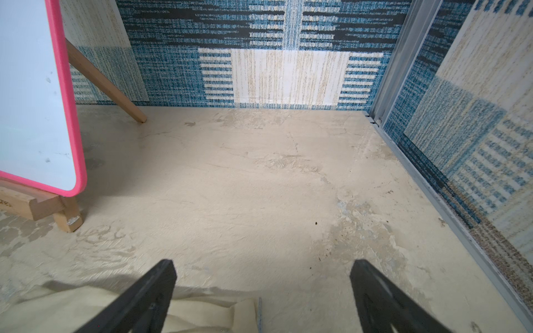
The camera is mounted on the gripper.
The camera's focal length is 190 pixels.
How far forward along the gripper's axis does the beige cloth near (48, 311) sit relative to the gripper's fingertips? Approx. 26 millimetres.
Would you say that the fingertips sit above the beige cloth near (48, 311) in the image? Yes.
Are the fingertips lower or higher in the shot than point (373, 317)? Higher.
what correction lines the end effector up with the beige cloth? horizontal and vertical 183 millimetres left and 87 millimetres down.
